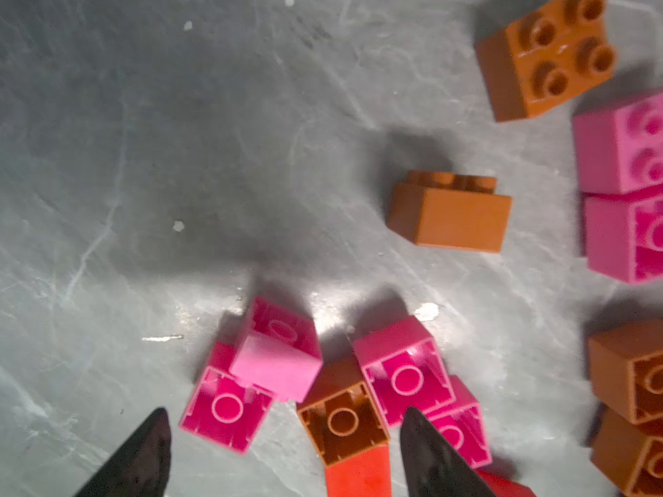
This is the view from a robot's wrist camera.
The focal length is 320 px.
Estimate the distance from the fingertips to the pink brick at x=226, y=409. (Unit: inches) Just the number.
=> 2
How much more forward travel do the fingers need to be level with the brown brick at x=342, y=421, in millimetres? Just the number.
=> 34
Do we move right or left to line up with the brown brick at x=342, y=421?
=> right
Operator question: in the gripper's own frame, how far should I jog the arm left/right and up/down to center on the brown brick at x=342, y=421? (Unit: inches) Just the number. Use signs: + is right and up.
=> 1, -2
